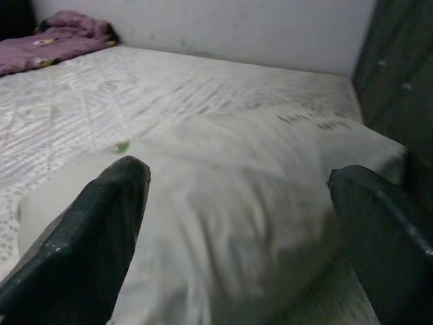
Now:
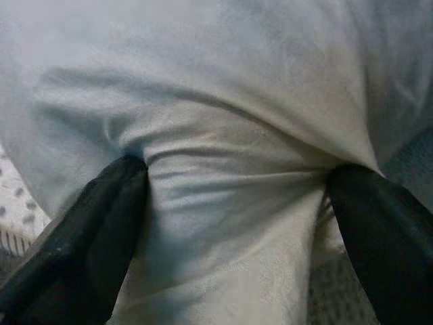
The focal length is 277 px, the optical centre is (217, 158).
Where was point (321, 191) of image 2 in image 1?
out of view
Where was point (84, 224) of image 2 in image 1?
on the gripper
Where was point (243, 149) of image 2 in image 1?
out of view
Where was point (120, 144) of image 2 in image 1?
out of view
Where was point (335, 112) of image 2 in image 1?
out of view
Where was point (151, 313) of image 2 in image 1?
out of view
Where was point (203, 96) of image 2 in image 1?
out of view
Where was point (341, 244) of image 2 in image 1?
out of view
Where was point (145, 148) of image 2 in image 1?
out of view
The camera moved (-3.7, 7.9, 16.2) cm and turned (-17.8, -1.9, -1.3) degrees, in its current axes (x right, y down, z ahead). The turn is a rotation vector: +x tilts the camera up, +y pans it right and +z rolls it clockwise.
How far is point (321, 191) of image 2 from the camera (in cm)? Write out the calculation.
In image 1: out of view, so can't triangulate
Depth by eye ≈ 9.6 cm
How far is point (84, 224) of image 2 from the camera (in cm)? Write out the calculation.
In image 1: it moves with the camera, so can't triangulate
Depth by eye ≈ 6.1 cm
